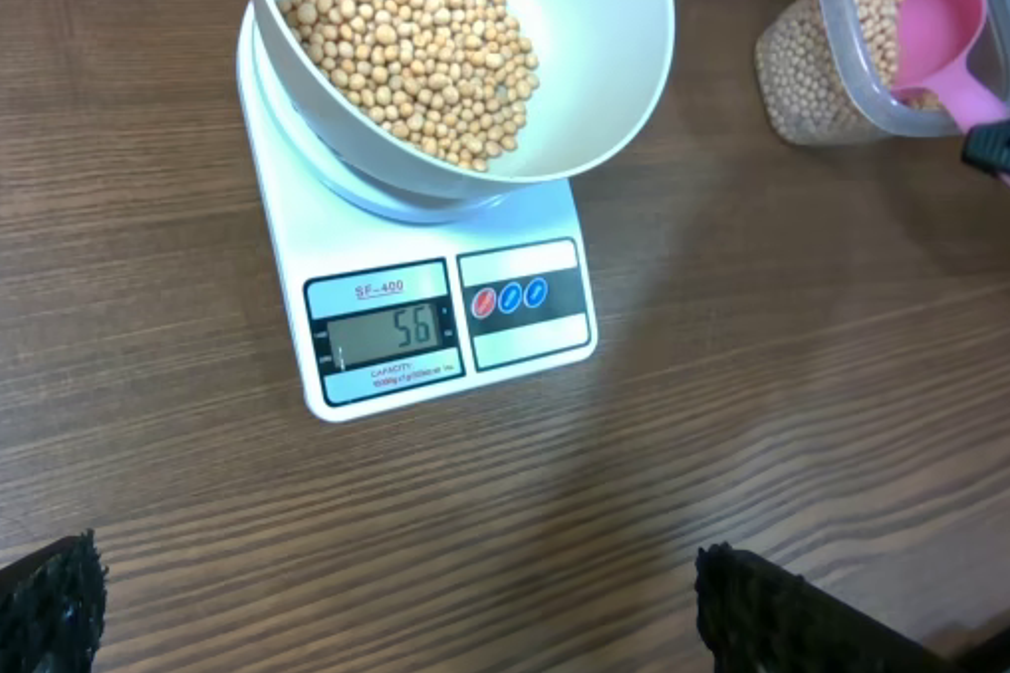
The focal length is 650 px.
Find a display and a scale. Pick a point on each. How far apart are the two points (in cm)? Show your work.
Display: pixel (385, 334), depth ≈ 28.3 cm
Scale: pixel (439, 286), depth ≈ 29.3 cm
Offset in the image plane ≈ 3.2 cm
Depth offset = 29.3 - 28.3 = 1.0 cm
Straight-line distance = sqrt(offset in the image plane^2 + depth offset^2) = sqrt(3.2^2 + 1.0^2) = 3.4 cm
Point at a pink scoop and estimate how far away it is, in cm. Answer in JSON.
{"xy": [941, 40], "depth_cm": 36.4}
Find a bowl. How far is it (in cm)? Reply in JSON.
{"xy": [602, 30], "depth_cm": 27.8}
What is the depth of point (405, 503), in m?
0.296
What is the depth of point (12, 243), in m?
0.254
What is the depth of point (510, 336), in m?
0.308
